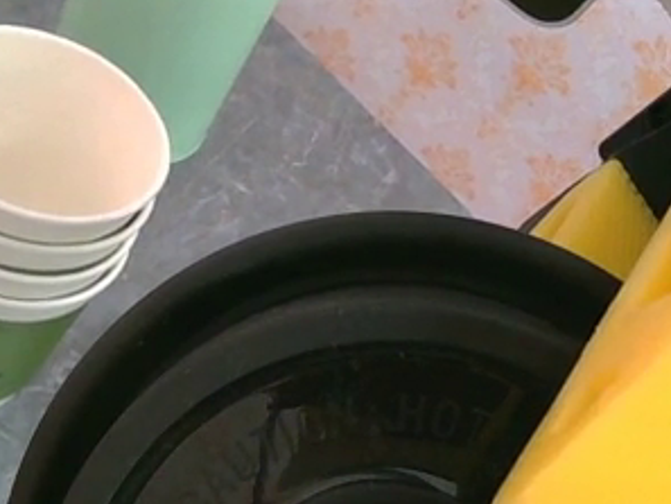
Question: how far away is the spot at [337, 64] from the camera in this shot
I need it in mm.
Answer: 783 millimetres or so.

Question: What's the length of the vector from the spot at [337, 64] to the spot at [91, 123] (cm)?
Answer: Roughly 46.3 centimetres in a straight line.

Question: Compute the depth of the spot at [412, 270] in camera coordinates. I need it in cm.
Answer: Approximately 9.2 centimetres.

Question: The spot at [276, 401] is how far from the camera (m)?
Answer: Approximately 0.084 metres.

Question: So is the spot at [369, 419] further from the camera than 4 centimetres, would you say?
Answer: yep

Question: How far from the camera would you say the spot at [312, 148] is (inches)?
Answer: The spot at [312, 148] sits about 25.5 inches away.

